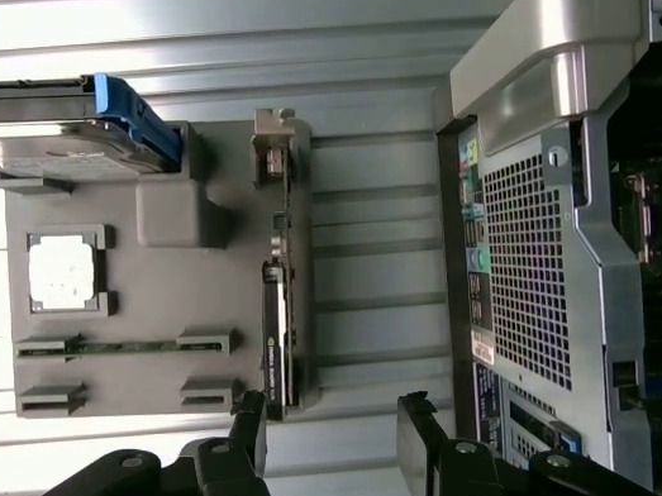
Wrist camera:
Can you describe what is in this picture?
A gripper is over a ribbed metal surface, with a gray fixture holding computer parts on the left and a silver desktop computer case on the right.
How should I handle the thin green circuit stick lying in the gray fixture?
Hold it by its edges and avoid touching the metal contacts.
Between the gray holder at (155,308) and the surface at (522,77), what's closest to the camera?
the surface at (522,77)
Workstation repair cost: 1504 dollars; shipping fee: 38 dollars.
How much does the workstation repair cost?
The workstation repair costs 1504 dollars.
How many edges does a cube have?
Twelve edges
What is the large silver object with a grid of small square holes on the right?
It is a desktop computer case.
